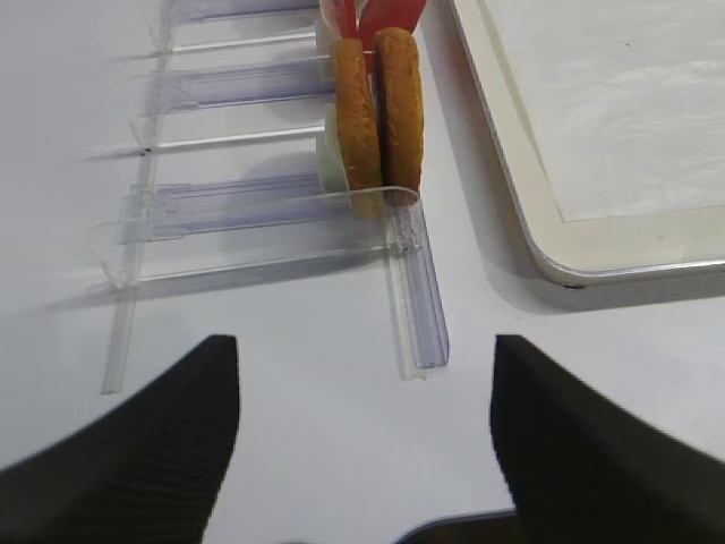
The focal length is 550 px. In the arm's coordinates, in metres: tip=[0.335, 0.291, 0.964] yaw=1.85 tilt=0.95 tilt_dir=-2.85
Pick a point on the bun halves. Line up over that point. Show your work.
Bun halves: pixel (402, 111)
Going straight down, the gripper lands at: (372, 501)
Offset right in the picture: about 0.019 m
Offset up in the picture: about 0.156 m
Picture right, in the arm's axes = (cos(yaw), sin(yaw)) = (cos(1.85), sin(1.85)) = (-0.276, 0.961)
Picture up, in the arm's axes = (-sin(yaw), cos(yaw)) = (-0.961, -0.276)
Move = offset right * picture right + offset up * picture up = 0.019 * (-0.276, 0.961) + 0.156 * (-0.961, -0.276) = (-0.155, -0.025) m
New position = tip + move = (0.335, 0.291) + (-0.155, -0.025) = (0.180, 0.266) m
Length of the move = sqrt((-0.155)^2 + (-0.025)^2) = 0.157 m
Lined up already (within 0.02 m)? 0.157 >= 0.02, so no
